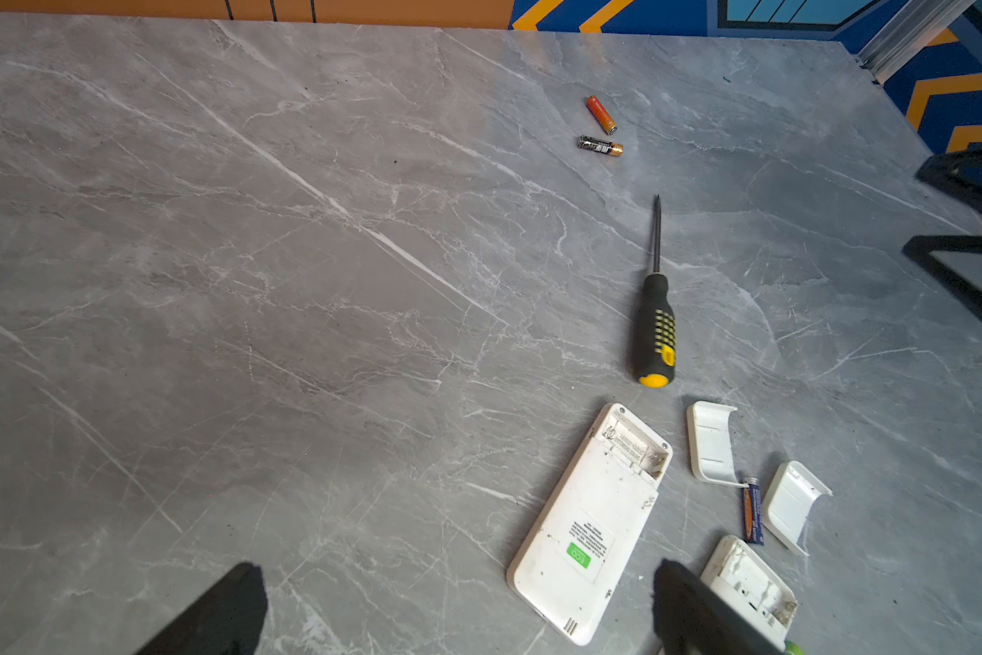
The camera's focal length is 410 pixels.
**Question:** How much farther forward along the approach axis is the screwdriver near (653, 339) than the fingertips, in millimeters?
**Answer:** 215 millimeters

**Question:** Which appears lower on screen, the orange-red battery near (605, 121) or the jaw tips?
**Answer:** the jaw tips

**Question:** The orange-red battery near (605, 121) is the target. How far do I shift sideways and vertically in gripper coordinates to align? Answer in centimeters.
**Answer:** right 15.0 centimeters, up 10.1 centimeters

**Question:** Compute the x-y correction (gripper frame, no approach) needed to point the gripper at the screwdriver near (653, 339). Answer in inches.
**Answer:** right 5.9 inches, down 1.6 inches

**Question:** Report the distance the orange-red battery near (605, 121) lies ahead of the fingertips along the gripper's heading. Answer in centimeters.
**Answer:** 39.7 centimeters

